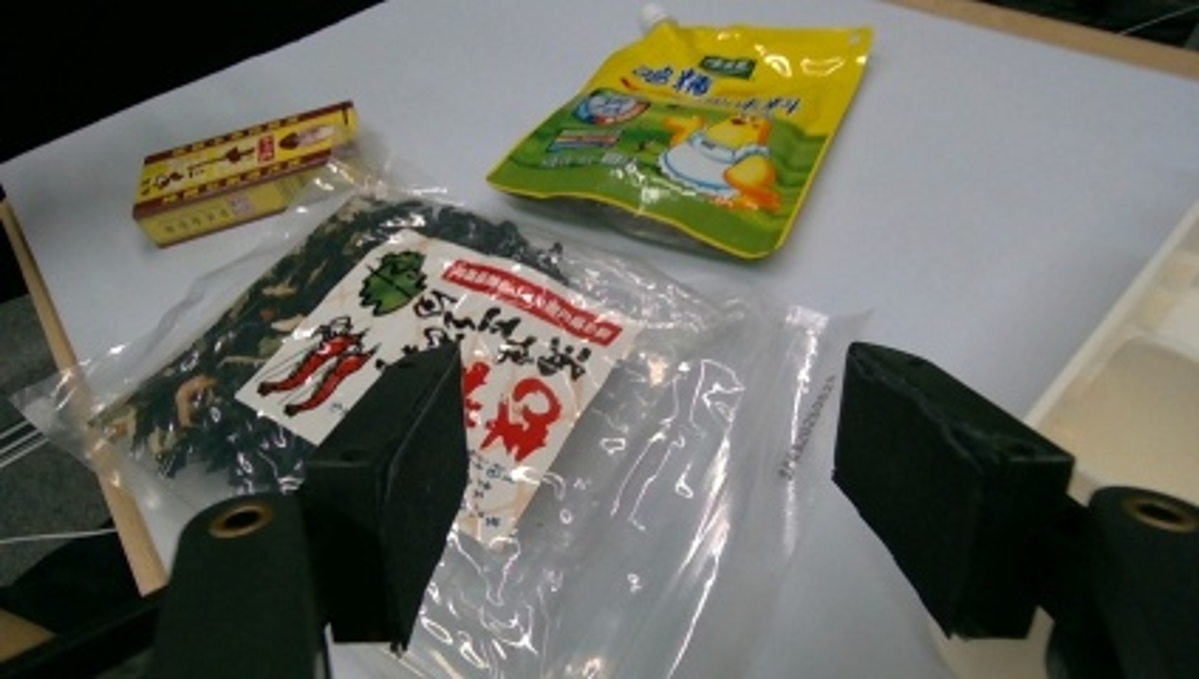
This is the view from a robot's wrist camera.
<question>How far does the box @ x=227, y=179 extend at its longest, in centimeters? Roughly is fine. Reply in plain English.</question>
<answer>The span of the box @ x=227, y=179 along its longest direction is 11 centimetres.</answer>
